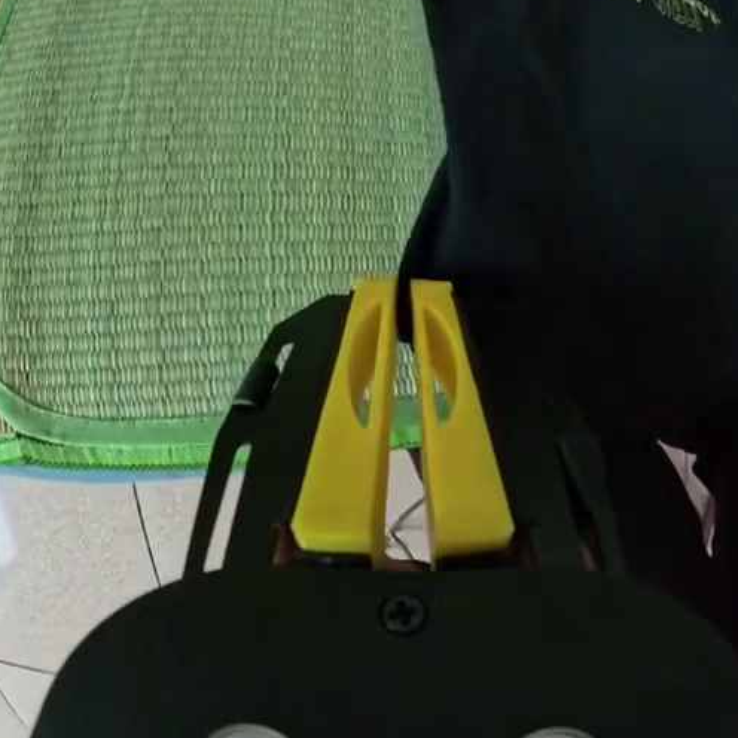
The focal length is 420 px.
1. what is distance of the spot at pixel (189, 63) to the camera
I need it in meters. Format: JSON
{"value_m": 0.165}
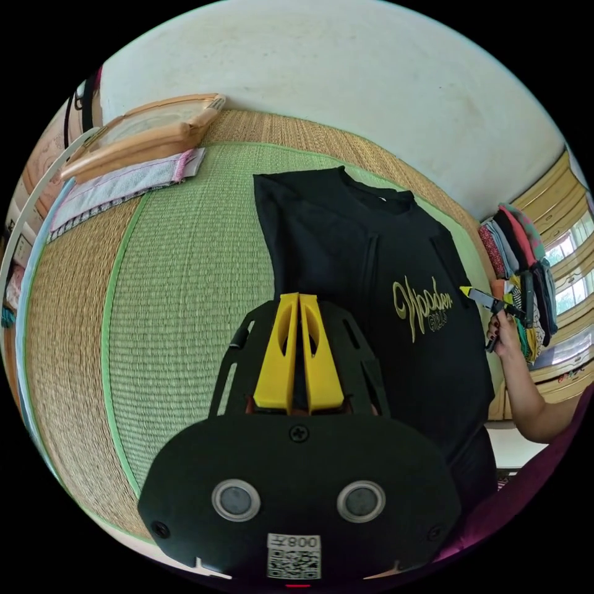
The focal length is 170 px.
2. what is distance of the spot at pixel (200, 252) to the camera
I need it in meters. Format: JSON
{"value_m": 0.186}
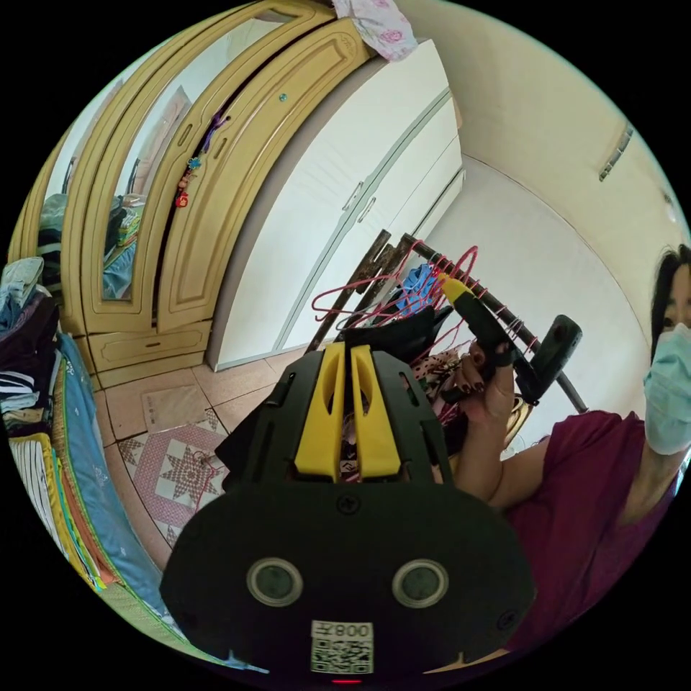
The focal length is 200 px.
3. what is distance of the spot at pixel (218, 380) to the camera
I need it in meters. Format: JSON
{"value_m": 1.540}
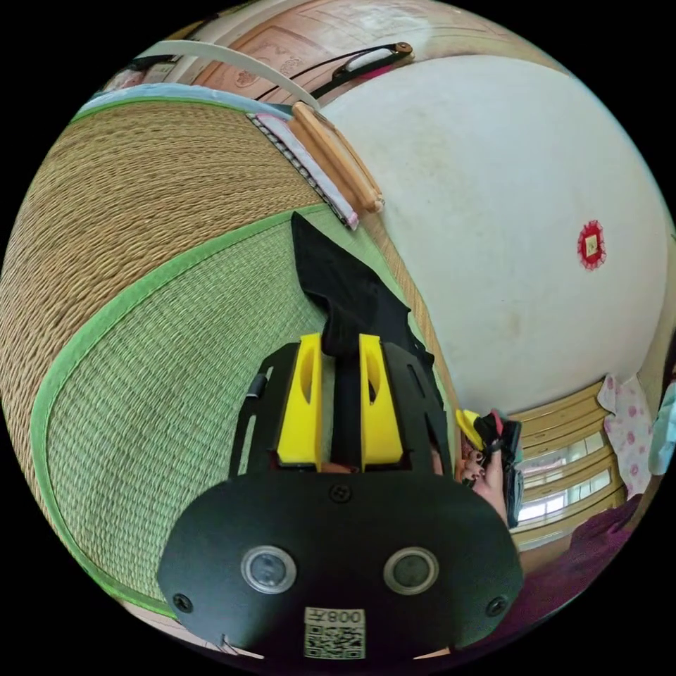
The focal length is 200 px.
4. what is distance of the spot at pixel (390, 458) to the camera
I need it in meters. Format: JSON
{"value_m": 0.061}
